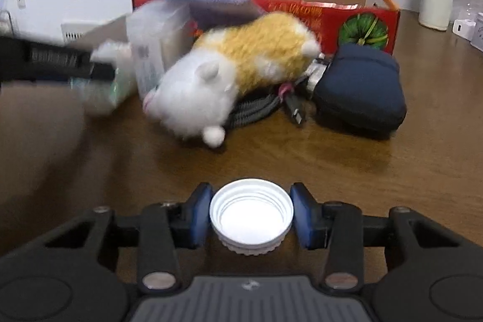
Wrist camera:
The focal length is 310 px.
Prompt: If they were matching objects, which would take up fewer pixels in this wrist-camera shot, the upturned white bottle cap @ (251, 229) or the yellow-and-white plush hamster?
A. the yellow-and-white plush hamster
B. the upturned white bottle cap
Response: A

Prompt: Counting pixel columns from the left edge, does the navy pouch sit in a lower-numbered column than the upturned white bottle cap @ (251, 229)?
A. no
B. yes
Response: A

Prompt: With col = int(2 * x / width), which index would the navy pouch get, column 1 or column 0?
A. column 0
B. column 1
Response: B

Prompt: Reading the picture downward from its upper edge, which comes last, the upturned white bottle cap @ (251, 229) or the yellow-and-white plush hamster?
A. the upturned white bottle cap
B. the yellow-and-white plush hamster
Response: A

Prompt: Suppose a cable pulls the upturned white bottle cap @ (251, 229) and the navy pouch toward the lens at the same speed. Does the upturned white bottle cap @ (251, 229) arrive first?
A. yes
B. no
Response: A

